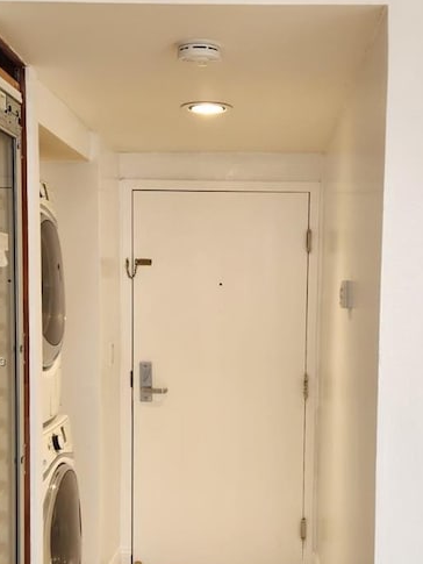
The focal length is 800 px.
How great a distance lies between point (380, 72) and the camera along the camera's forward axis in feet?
6.95

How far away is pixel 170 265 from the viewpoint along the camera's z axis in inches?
165

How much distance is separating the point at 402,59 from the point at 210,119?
1.42m

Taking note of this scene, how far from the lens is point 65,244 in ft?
12.1

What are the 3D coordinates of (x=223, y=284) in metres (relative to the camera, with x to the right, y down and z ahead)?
(0.06, 0.01, 4.19)

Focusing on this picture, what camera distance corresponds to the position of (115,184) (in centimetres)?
414

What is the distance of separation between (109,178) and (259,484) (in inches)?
68.3

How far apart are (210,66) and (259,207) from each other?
1678 millimetres

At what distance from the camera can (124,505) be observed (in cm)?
418

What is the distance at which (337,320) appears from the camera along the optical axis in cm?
313

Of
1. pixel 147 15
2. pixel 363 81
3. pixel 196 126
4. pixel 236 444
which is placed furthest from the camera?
pixel 236 444

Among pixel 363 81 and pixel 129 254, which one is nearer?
pixel 363 81

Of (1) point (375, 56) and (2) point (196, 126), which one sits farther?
(2) point (196, 126)

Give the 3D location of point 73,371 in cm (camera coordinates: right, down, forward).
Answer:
(-63, 41, 365)

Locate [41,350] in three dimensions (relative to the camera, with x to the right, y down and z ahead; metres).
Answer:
(-0.57, 0.23, 2.71)

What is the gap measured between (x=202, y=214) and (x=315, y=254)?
62cm

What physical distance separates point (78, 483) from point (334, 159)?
1786 mm

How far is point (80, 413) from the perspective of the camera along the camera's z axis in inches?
144

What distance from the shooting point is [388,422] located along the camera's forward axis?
198 cm

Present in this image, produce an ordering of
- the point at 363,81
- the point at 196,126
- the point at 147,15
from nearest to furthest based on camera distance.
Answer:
the point at 147,15, the point at 363,81, the point at 196,126

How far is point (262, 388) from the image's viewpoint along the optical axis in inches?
164

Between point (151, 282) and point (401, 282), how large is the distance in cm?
235

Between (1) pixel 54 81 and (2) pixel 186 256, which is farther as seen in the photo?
(2) pixel 186 256
